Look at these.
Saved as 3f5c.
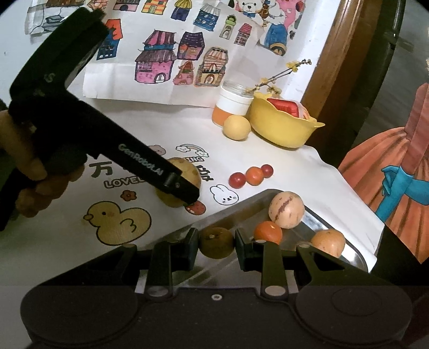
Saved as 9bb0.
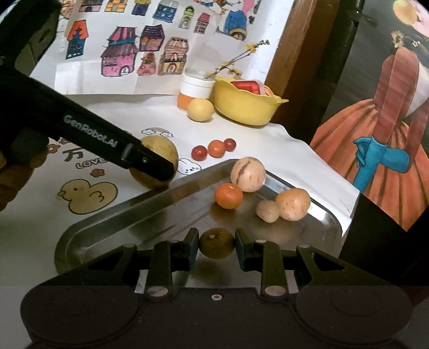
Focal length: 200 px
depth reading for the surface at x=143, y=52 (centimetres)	33.8
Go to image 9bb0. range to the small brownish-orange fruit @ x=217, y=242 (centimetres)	13.0
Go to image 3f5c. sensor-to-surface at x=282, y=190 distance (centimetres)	34.1
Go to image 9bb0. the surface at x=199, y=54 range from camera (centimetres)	44.9
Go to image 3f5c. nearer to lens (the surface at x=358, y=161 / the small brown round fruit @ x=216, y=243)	small brown round fruit @ x=216, y=243
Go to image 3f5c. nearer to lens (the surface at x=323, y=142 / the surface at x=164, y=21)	surface at x=164, y=21
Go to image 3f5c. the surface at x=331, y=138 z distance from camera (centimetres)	71.2
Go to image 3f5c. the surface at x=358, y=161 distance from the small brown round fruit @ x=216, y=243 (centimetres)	76.9
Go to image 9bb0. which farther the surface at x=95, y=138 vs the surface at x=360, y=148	surface at x=360, y=148
